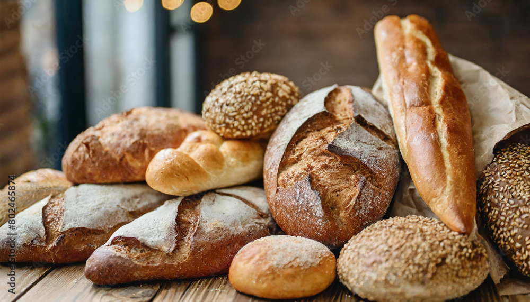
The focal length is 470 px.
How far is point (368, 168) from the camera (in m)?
0.589
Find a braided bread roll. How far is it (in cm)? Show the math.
Location: (204, 164)
Opposite edges: (145, 174), (264, 153)
Apparent size = sqrt((264 - 145)**2 + (174 - 153)**2) = 121 px
Actual size ~ 16.7 cm
Depth = focal length * actual size / apparent size = 470 * 16.7 / 121 = 64.9 cm
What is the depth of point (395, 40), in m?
0.712
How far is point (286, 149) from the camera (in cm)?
62.8
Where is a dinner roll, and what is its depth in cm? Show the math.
Location: (282, 268)
Opposite edges: (229, 270), (334, 265)
Apparent size = sqrt((334 - 229)**2 + (270 - 265)**2) = 105 px
Actual size ~ 11.5 cm
Depth = focal length * actual size / apparent size = 470 * 11.5 / 105 = 51.5 cm
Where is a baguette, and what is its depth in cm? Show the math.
Location: (429, 118)
Opposite edges: (397, 16), (464, 232)
Apparent size = sqrt((464 - 397)**2 + (232 - 16)**2) = 226 px
Actual size ~ 29.2 cm
Depth = focal length * actual size / apparent size = 470 * 29.2 / 226 = 60.7 cm
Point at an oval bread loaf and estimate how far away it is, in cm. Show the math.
Location: (183, 237)
Opposite edges: (85, 272), (267, 207)
Apparent size = sqrt((267 - 85)**2 + (272 - 207)**2) = 193 px
Actual size ~ 23.9 cm
Depth = focal length * actual size / apparent size = 470 * 23.9 / 193 = 58.2 cm
